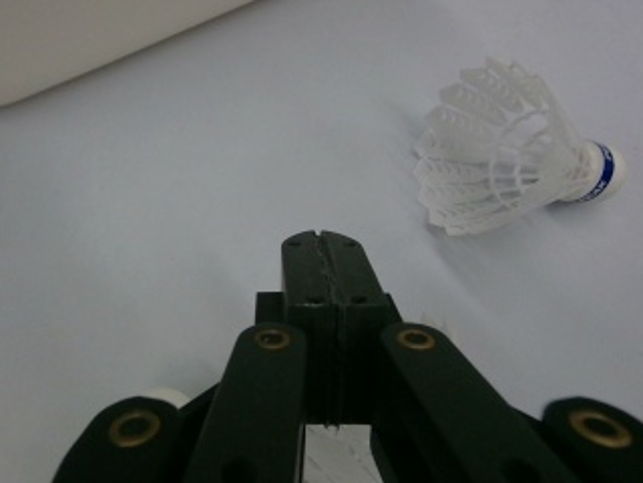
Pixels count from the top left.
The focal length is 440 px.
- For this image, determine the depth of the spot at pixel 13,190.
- Roughly 15.6 cm.
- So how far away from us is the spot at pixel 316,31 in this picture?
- 21.3 cm.
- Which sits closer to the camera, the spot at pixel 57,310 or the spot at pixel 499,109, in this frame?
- The nearer one is the spot at pixel 57,310.
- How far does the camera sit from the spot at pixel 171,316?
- Depth: 15.2 cm.
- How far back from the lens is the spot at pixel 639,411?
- 17.3 cm, roughly.
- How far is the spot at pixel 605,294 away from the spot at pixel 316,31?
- The distance is about 17.4 cm.
